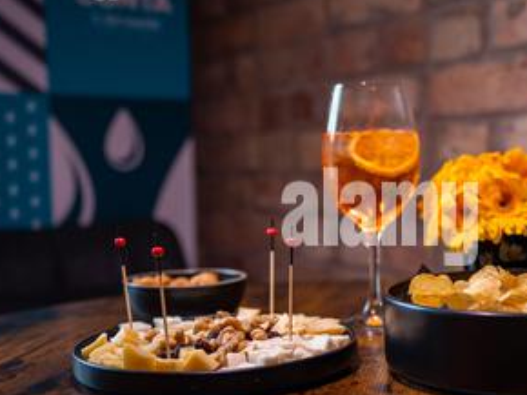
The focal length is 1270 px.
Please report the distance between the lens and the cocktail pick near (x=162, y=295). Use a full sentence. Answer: From the look of it, the cocktail pick near (x=162, y=295) is 89.1 cm from the camera.
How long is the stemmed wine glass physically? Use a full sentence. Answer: In real life, the stemmed wine glass is about 21.4 cm long.
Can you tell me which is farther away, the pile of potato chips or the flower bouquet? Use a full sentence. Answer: Of the pair the pile of potato chips and the flower bouquet, the one farther out is the flower bouquet.
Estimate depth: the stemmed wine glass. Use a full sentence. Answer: The z-distance from the camera to the stemmed wine glass is 109.1 cm.
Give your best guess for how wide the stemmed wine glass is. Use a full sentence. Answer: To grasp the stemmed wine glass, the gripper must open about 8.1 cm.
